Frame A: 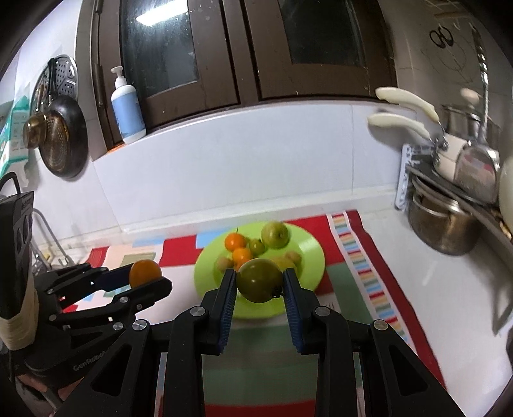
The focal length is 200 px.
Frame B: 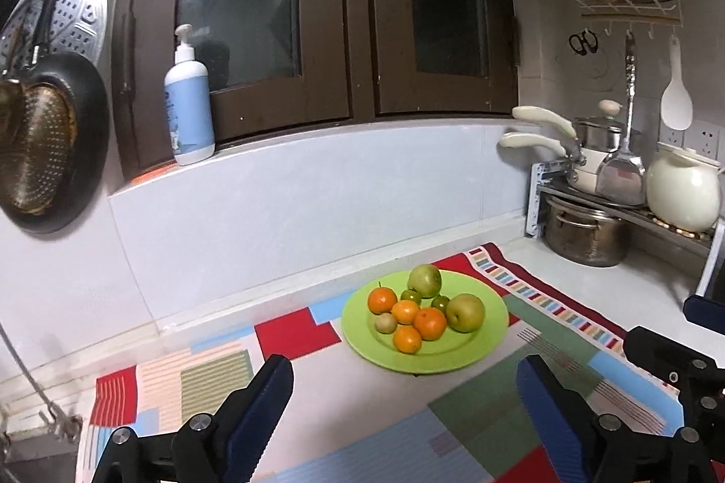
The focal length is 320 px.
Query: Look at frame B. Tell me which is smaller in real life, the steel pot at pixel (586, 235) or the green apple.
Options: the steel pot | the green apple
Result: the green apple
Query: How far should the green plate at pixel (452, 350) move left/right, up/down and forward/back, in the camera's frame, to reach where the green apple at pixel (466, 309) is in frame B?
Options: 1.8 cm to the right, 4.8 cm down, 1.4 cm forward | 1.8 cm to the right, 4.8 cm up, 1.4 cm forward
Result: 1.8 cm to the right, 4.8 cm up, 1.4 cm forward
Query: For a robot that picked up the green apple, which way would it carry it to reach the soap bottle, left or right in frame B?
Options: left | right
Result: left
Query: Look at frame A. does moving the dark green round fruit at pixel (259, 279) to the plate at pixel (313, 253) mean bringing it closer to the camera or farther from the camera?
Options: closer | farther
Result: farther
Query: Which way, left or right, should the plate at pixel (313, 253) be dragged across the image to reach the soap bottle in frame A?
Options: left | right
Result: left
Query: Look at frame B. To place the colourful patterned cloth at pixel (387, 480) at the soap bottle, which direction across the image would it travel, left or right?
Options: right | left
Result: left
